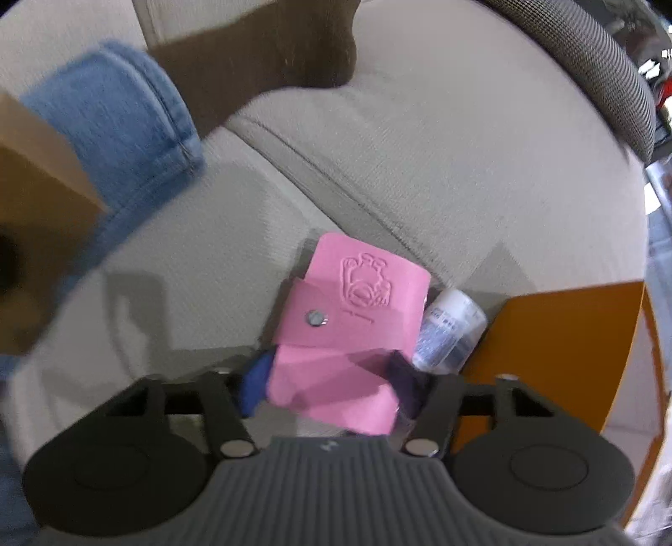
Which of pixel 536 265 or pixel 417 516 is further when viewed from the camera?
pixel 536 265

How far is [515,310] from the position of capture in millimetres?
186

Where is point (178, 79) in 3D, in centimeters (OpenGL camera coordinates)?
(-10.1, 13.9, -15.7)

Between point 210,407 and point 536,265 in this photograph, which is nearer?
point 210,407

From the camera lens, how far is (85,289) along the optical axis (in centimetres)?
16.8

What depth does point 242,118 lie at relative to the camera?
8.21 inches

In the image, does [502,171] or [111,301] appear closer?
[111,301]

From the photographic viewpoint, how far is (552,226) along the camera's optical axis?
0.24m

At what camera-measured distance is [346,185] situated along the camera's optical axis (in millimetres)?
212

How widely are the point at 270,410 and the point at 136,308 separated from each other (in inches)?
4.31

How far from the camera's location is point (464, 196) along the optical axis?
0.748 feet

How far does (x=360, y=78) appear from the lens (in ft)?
0.77

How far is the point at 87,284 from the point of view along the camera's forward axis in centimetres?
16.9

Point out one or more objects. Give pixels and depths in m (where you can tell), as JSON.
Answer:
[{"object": "beige sofa cushion", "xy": [462, 168], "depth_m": 0.234}, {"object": "pink snap-strap pouch", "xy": [353, 311]}, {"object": "small white labelled bottle", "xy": [450, 332]}, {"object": "orange box", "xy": [559, 357], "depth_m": 0.118}]

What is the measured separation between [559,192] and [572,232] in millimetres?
47

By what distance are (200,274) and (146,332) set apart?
0.05 metres

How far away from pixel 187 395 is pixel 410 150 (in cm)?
23.2

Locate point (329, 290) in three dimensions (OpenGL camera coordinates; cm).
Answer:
(0.1, -0.3, -14.5)
